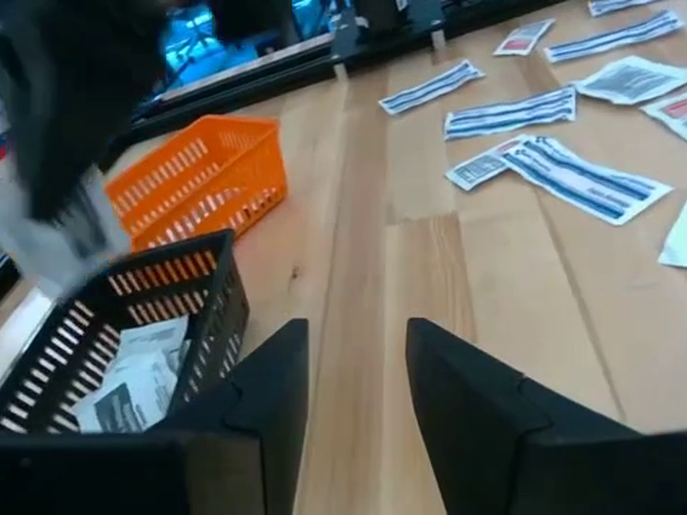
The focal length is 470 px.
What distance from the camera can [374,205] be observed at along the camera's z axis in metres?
0.318

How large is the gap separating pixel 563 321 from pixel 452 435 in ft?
0.483

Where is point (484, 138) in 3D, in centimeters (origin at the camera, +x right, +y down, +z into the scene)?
(9.9, -8.4, 33.4)

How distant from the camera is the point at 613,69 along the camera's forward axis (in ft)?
1.126

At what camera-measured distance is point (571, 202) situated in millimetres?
257

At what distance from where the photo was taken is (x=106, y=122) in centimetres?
18.3

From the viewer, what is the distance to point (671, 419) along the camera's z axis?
16.4 centimetres

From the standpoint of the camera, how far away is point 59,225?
7.33 inches

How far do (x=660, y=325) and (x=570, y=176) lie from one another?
0.110m

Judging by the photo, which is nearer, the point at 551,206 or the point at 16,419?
the point at 16,419

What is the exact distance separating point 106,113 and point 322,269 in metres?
0.148

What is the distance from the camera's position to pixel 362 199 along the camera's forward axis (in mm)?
329

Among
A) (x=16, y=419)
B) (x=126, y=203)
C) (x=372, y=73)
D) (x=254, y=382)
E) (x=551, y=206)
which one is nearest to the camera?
(x=254, y=382)

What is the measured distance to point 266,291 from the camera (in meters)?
0.288

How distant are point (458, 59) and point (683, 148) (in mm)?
242

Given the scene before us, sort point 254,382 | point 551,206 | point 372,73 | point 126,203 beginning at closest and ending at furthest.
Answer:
point 254,382, point 551,206, point 126,203, point 372,73

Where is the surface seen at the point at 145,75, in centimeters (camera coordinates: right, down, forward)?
(-8.2, -7.6, 18.7)

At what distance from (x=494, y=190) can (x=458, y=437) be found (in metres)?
0.231

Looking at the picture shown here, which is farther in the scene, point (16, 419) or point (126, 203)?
point (126, 203)

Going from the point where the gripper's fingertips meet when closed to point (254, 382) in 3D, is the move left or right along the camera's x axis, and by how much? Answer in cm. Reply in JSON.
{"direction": "left", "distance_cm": 1.8}

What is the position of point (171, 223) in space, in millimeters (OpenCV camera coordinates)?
(-111, -22, 291)

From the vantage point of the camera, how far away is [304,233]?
321mm

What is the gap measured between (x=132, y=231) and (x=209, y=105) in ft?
0.858

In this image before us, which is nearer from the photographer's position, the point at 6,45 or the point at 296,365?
the point at 296,365

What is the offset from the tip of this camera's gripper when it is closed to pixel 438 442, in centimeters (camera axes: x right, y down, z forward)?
(1.4, 1.5, -2.3)

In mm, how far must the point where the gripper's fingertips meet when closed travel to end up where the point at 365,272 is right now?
162

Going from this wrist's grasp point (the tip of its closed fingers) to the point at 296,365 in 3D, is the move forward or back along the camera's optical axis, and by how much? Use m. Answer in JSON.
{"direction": "back", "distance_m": 0.028}
